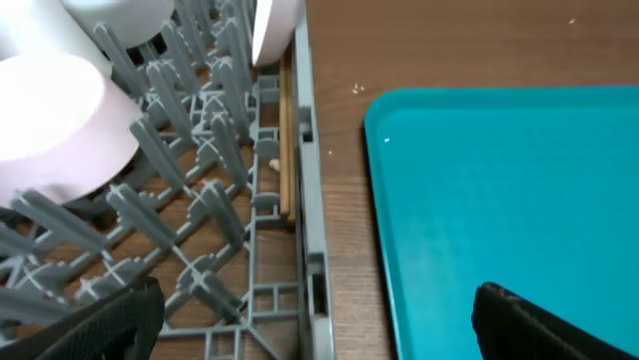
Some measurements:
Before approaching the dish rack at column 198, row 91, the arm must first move 12.0 centimeters left and 1.1 centimeters up.
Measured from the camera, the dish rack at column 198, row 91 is 31.8 centimeters away.
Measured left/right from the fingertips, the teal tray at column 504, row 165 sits 17.1 centimeters right.
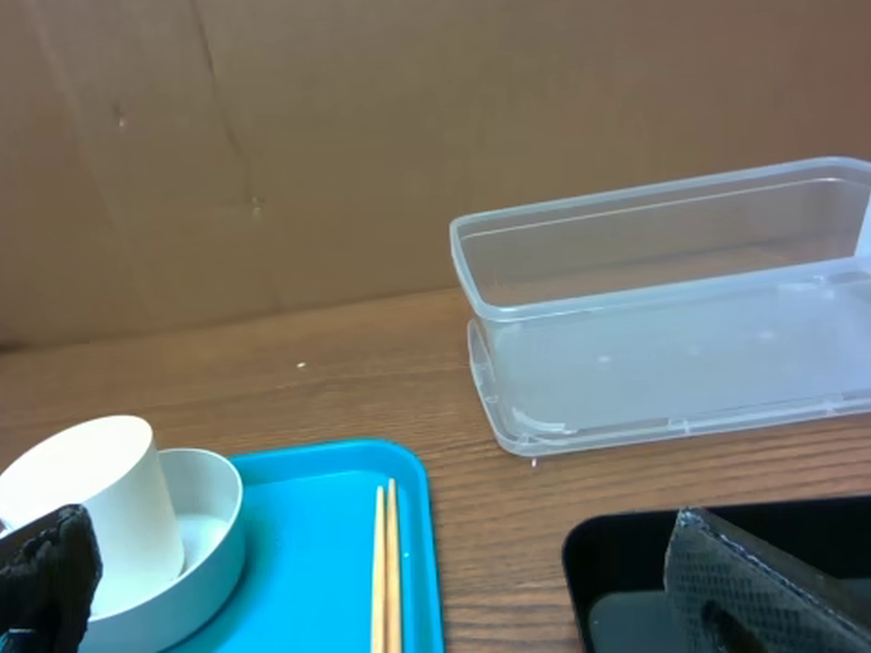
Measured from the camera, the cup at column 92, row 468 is 29.1 centimeters away.
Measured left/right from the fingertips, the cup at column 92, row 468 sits 14.1 centimeters left.
